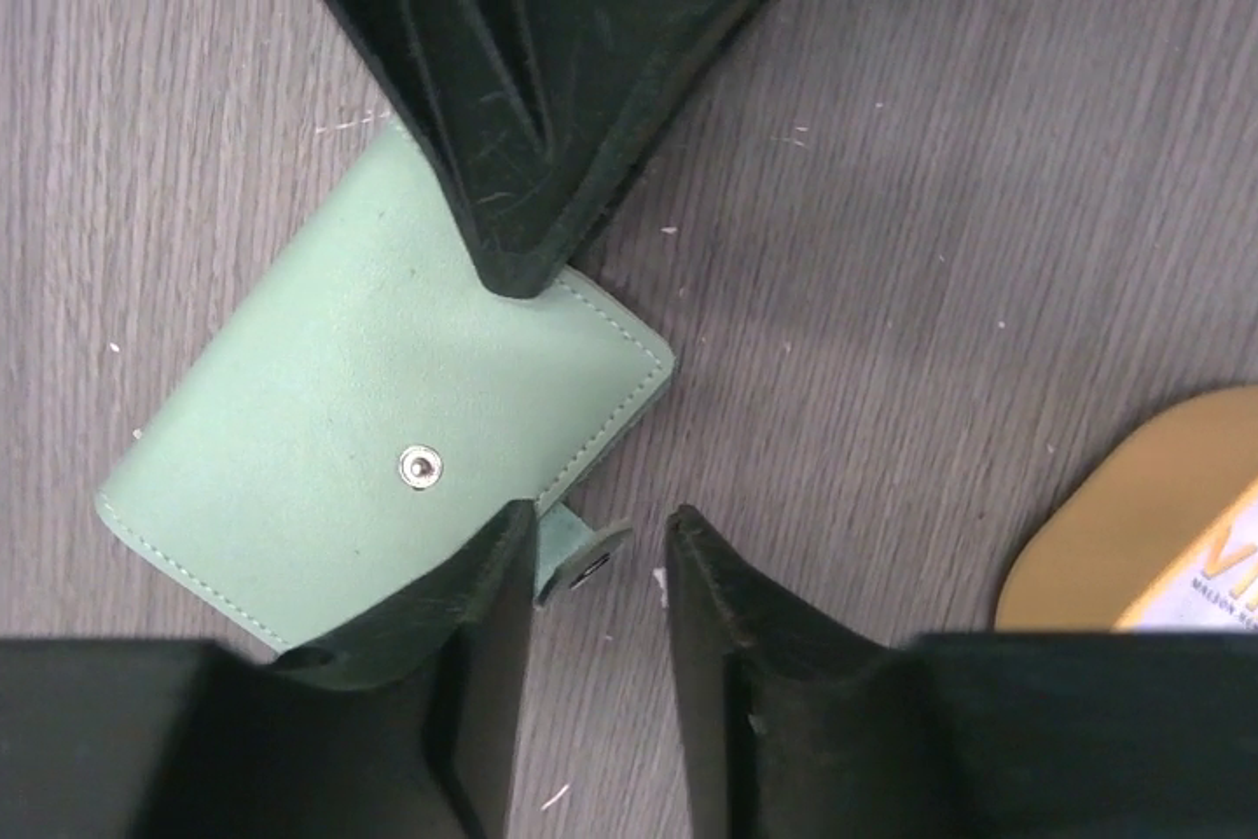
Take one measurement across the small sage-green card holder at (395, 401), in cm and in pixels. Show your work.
Real span ≈ 8.9 cm
Opposite edges: (248, 628), (511, 299)
Span in pixels = √((511 - 248)² + (628 - 299)²) = 421 px
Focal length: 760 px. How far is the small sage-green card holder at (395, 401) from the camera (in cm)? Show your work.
Distance from the camera = focal length · real span / span in pixels = 760 · 8.9 / 421 = 16.1 cm
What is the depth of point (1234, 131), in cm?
16.1
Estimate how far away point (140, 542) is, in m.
0.154
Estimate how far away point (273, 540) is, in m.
0.155
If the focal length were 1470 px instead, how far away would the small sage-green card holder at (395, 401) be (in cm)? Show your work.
Distance from the camera = focal length · real span / span in pixels = 1470 · 8.9 / 421 = 31.1 cm
